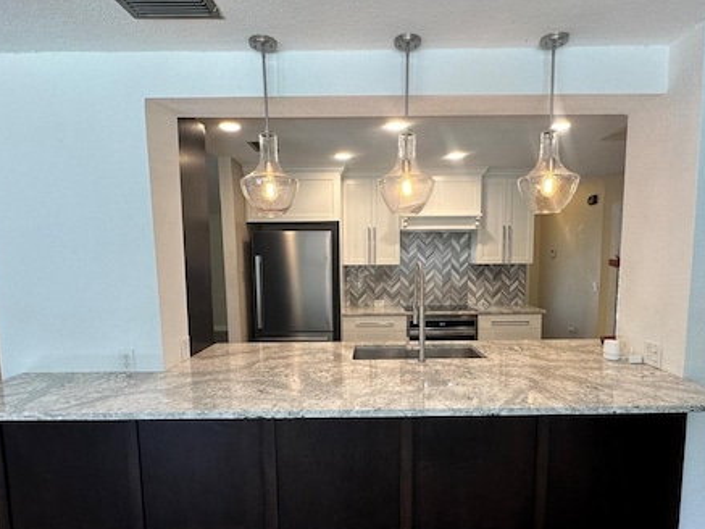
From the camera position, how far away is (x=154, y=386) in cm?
201

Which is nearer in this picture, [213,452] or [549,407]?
[549,407]

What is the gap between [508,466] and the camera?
190 centimetres

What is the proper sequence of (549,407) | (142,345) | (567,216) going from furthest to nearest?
(567,216)
(142,345)
(549,407)

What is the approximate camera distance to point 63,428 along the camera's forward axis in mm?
1961

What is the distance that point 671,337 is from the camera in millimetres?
1980

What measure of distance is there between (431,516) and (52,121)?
2.51m

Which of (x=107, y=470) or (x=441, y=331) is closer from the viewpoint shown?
(x=107, y=470)

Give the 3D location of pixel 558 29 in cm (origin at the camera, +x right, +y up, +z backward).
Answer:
(87, 96, -196)

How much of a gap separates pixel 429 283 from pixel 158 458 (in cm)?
357

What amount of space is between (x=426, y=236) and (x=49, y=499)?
3987 millimetres

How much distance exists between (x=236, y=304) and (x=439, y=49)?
2.76m

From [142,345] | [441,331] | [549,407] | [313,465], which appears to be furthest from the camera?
[441,331]

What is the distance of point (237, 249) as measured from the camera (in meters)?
4.14

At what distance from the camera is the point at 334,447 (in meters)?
1.94

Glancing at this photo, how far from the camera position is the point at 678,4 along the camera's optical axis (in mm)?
1747

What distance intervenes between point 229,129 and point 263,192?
1275mm

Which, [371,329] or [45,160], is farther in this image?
[371,329]

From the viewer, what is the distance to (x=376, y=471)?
193 cm

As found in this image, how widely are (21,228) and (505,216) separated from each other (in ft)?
13.1

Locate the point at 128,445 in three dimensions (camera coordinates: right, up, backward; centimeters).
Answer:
(-97, -80, -196)

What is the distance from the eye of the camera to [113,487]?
1.96 meters

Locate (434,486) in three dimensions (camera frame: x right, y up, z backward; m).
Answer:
(0.37, -0.99, -1.92)
